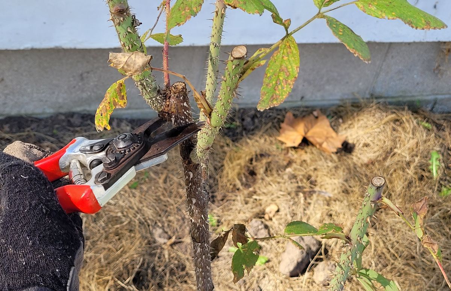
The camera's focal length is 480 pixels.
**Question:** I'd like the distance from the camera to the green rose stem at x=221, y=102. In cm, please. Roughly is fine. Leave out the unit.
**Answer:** 35

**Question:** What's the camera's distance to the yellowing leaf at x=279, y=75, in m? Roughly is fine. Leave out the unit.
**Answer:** 0.33

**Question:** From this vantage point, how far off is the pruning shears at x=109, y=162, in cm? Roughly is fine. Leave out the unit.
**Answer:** 45

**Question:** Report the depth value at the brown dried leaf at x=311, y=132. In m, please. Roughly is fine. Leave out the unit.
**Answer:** 0.90

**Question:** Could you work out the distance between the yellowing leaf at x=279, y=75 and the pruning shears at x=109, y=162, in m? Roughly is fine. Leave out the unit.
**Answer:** 0.20

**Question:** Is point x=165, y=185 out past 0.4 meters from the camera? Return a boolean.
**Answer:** true

